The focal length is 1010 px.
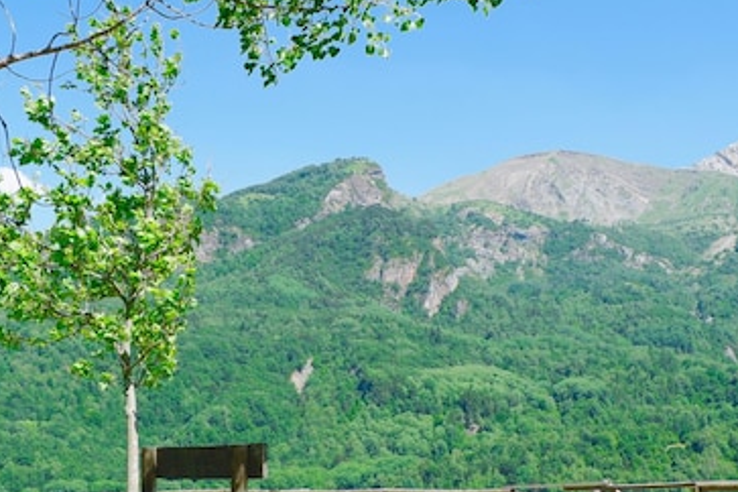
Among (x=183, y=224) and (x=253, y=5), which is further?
(x=183, y=224)

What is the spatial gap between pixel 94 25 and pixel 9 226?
158 inches

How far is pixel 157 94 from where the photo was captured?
19.8m

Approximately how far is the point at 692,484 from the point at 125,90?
41.5ft

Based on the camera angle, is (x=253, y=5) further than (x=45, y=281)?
No

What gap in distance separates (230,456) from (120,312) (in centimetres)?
868

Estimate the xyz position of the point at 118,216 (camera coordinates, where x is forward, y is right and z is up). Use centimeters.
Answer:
(1890, -468, 54)

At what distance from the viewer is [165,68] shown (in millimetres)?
19780

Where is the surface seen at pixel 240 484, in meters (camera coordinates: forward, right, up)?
(11.37, -1.46, -2.73)

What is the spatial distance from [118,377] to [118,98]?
232 inches

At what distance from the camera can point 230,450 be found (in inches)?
454

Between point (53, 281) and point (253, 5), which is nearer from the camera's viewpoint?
point (253, 5)

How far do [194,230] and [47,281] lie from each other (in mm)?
2866

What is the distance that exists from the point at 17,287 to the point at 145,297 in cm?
230

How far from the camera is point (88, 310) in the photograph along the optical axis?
63.6 ft

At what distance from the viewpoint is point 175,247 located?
19244 millimetres

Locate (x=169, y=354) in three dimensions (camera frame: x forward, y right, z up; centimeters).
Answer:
(1986, -395, -216)

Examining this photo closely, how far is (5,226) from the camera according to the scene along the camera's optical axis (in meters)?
18.5

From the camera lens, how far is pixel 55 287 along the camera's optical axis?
61.7 ft

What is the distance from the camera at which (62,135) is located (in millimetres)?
19210

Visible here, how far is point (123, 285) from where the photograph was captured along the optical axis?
19.0 meters
